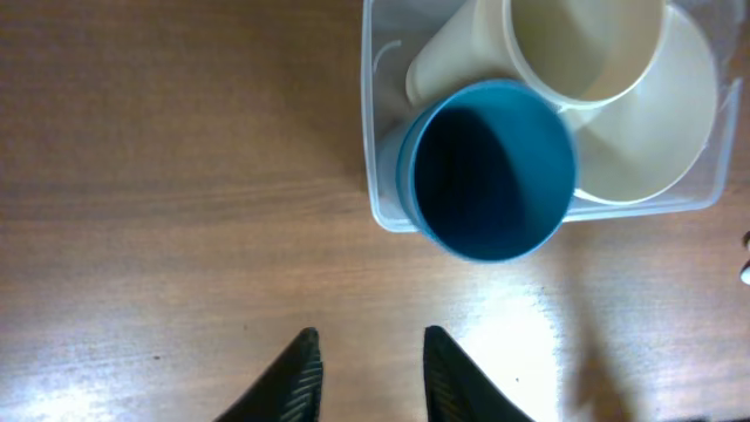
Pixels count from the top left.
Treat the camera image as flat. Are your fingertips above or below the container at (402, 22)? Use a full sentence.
In the camera image, the fingertips are below the container at (402, 22).
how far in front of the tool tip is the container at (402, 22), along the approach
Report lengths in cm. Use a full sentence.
Projected onto the approach axis, the distance from the fingertips to the container at (402, 22) comes to 33.3 centimetres.
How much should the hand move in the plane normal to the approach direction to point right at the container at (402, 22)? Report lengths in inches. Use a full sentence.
The alignment correction needed for the container at (402, 22) in the gripper frame is 1.0 inches to the right and 3.0 inches up.
